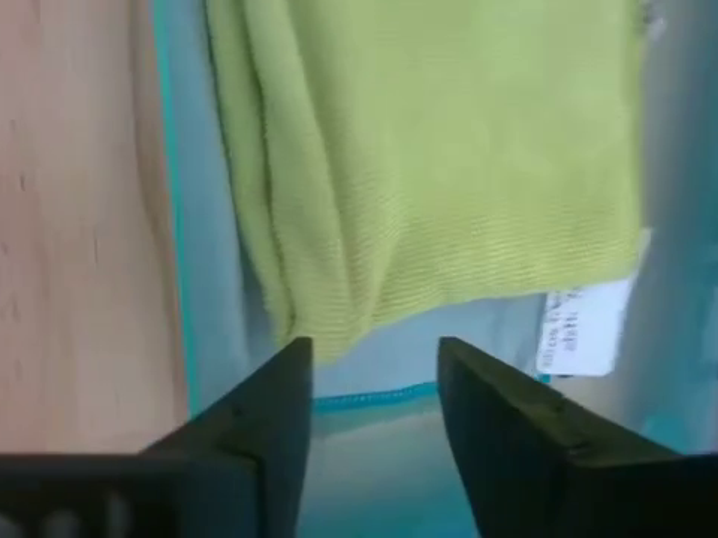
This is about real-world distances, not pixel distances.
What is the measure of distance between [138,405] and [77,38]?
11.9 centimetres

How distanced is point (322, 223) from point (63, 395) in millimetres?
103

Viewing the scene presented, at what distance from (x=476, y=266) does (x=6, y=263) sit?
15.4cm

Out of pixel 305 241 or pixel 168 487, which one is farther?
pixel 305 241

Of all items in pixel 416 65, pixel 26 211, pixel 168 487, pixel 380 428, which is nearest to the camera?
pixel 168 487

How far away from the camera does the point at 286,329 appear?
163 mm

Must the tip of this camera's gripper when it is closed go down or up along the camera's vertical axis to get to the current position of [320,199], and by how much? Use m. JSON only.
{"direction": "up", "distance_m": 0.041}

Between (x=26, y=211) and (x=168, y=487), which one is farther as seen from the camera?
(x=26, y=211)

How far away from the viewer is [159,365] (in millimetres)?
166

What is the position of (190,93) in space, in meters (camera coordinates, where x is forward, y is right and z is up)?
(0.150, -0.053, 0.055)

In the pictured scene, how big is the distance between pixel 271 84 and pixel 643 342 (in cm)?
22.7

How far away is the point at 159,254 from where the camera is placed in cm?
15.9

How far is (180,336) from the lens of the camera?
16.7 cm

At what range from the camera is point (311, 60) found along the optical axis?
145 mm

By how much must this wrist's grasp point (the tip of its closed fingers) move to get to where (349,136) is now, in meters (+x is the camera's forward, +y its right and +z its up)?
(0.041, -0.007, 0.060)

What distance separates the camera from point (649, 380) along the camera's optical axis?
26.4 cm

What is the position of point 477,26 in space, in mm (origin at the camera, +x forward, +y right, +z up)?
(167, 40, 82)

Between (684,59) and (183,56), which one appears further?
(684,59)

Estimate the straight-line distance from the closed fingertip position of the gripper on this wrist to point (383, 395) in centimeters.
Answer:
10.2

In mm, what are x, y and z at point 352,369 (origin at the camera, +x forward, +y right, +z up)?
(197, -3, -41)

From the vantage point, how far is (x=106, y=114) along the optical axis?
0.14 metres

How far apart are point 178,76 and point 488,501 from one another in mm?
141

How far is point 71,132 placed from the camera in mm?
141

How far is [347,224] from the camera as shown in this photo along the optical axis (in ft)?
0.51

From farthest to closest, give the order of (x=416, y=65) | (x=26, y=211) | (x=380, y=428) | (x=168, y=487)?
1. (x=380, y=428)
2. (x=416, y=65)
3. (x=26, y=211)
4. (x=168, y=487)

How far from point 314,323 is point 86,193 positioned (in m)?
0.08

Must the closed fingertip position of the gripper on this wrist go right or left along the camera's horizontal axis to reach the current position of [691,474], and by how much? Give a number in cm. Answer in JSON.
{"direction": "right", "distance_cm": 2.4}
